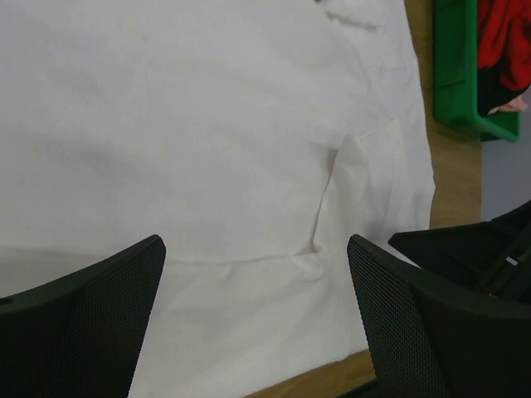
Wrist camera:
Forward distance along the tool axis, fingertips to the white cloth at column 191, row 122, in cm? It's 11.7 centimetres.
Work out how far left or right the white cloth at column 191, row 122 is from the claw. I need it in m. Probably 0.050 metres left.
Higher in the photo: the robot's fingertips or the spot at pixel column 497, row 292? In the photo, the robot's fingertips appear higher than the spot at pixel column 497, row 292.
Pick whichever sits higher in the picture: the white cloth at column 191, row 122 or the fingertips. In the picture, the white cloth at column 191, row 122 appears higher than the fingertips.
